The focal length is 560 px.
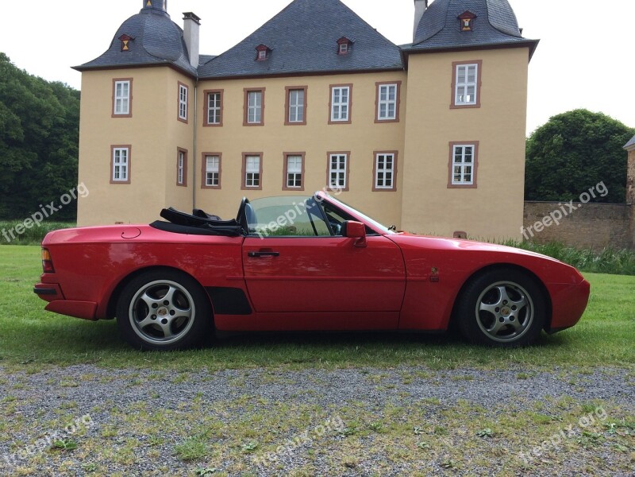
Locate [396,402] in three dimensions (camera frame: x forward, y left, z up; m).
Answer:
(3.35, -0.48, -0.99)

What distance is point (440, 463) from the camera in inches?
98.8

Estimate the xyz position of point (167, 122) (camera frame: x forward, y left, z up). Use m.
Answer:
(27.80, 7.52, 5.77)

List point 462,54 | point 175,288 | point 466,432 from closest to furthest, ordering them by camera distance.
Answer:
point 466,432 < point 175,288 < point 462,54

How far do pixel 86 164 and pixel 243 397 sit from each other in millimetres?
28990

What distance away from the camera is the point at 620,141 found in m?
48.6

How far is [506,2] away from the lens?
26.5 m

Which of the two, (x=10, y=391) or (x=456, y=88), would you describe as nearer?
(x=10, y=391)

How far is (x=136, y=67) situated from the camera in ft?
92.7

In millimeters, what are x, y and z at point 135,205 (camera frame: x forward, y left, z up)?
(28688, 9400, 1700)

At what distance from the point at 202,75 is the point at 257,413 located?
29.2 metres

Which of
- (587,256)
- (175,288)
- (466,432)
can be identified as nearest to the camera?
(466,432)

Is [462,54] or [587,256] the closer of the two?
[587,256]

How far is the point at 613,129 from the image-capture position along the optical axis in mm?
49344

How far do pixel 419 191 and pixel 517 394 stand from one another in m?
22.2

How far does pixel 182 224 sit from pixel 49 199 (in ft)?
188

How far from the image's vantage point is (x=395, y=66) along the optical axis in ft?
88.5

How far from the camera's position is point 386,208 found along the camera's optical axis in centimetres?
2762

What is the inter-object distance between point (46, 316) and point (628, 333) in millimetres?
6173

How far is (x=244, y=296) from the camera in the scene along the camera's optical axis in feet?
15.2

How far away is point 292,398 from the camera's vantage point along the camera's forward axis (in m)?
3.43

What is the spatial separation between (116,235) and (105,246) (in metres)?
0.13

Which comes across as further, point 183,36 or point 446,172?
point 183,36
